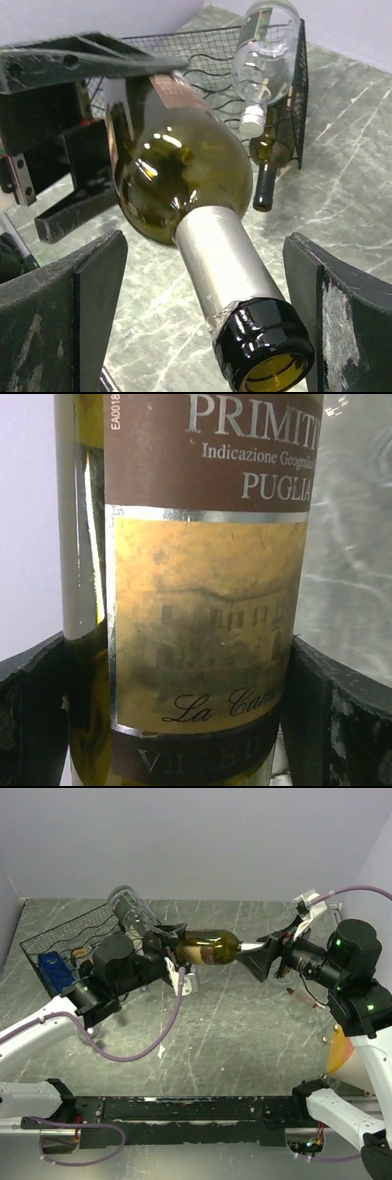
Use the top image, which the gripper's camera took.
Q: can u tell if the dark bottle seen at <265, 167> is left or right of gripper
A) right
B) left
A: A)
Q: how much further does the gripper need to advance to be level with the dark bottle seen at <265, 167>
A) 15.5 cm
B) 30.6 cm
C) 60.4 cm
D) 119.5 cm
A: B)
